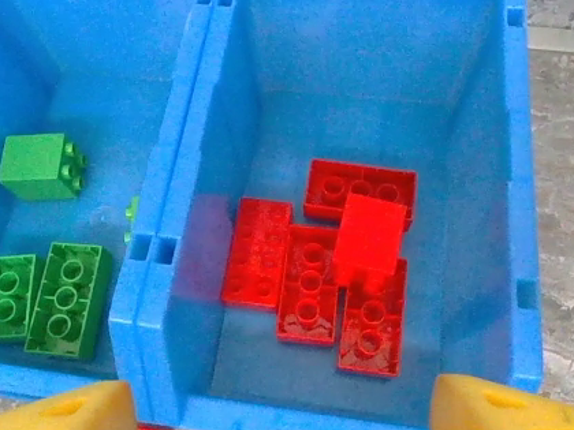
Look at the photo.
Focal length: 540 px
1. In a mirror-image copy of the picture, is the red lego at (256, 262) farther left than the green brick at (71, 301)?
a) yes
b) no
a) yes
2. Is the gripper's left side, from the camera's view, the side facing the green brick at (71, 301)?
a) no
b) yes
b) yes
